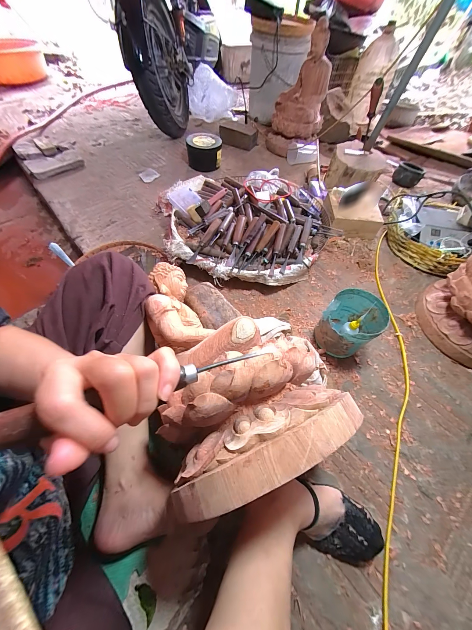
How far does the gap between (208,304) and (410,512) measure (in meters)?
0.50

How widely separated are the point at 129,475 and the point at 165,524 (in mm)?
82

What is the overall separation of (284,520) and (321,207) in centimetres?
80.5

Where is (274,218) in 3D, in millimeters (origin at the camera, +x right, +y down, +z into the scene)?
(115, -290, 669)

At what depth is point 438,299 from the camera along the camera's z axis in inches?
21.78

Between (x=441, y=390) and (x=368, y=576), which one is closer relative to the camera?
(x=368, y=576)

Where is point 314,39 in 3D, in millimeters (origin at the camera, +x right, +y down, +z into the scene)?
(298, -1042, 847)

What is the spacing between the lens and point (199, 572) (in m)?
0.32

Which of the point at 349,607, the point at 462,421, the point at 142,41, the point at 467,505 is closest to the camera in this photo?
the point at 349,607

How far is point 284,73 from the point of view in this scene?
1107 millimetres

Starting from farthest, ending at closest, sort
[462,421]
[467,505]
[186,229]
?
[186,229]
[462,421]
[467,505]

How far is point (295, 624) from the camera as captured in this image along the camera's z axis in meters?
0.30

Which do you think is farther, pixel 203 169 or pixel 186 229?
pixel 203 169

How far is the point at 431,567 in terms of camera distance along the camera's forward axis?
13.31 inches

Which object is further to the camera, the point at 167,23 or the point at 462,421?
the point at 167,23

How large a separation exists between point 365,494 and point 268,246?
57.4 centimetres

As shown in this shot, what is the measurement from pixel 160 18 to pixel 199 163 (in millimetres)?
675

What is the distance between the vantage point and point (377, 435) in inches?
17.04

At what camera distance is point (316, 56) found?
2.939 feet

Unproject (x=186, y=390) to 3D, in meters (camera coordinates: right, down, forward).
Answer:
(-0.055, 0.084, 0.247)

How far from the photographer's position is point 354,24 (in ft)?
4.77

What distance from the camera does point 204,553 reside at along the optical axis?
1.067 ft

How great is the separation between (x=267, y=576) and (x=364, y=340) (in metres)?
0.37
